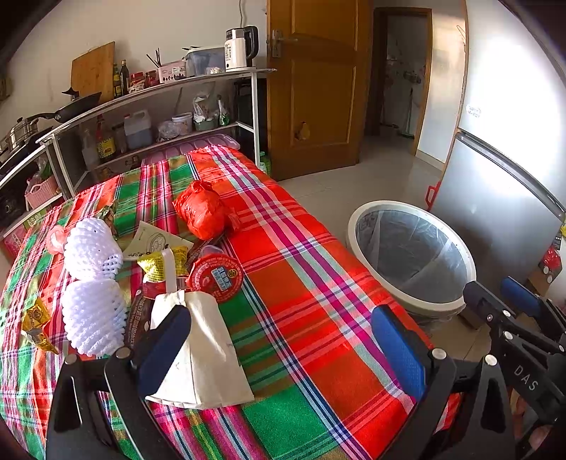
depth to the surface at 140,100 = 0.877 meters
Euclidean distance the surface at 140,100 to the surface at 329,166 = 1.373 meters
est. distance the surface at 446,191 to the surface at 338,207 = 0.674 meters
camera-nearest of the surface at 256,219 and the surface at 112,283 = the surface at 112,283
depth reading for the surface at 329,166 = 1.519 meters
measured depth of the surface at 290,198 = 0.304 meters
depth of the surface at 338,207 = 1.216 meters
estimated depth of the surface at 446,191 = 0.592 meters
